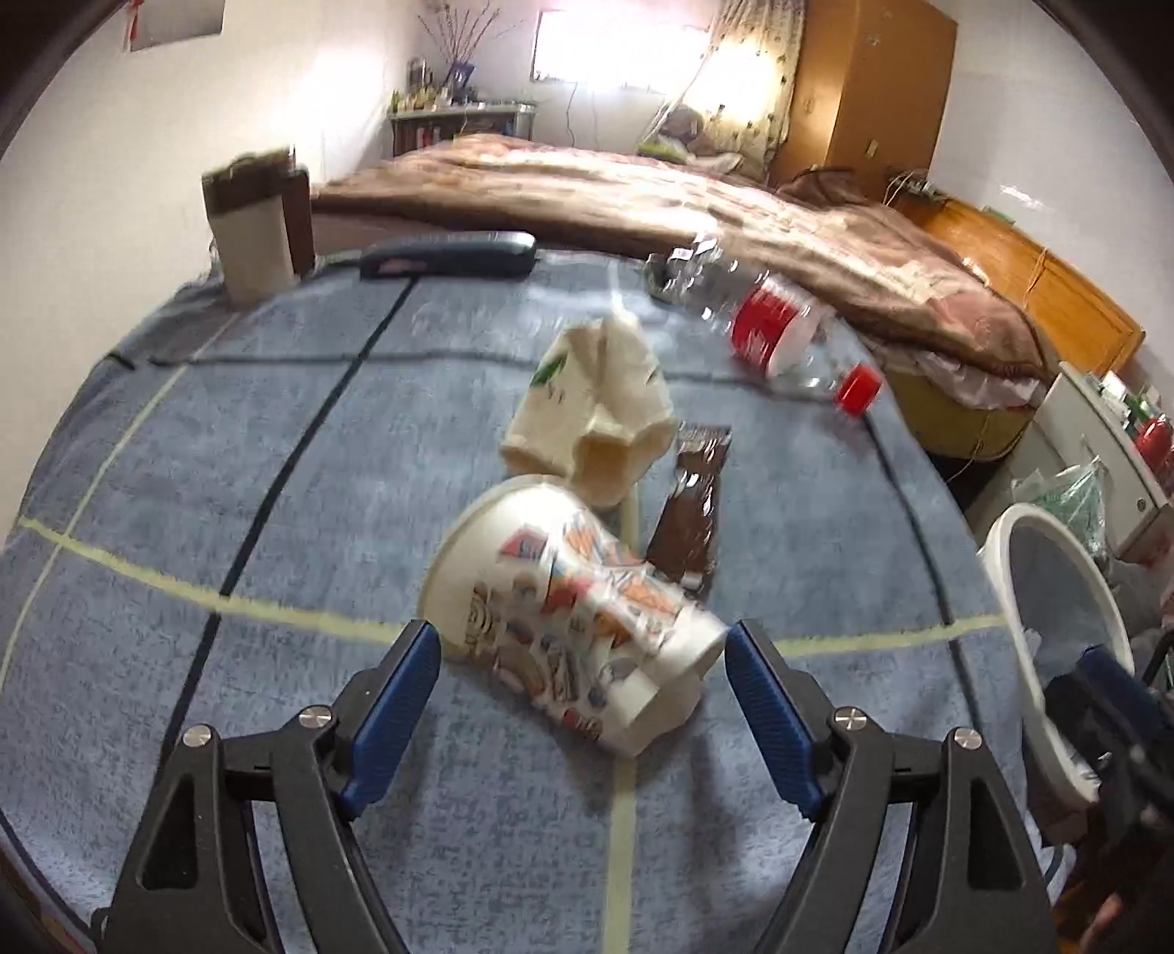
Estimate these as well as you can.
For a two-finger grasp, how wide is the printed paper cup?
5.1cm.

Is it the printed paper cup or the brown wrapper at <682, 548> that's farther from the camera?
The brown wrapper.

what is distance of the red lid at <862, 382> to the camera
21.7cm.

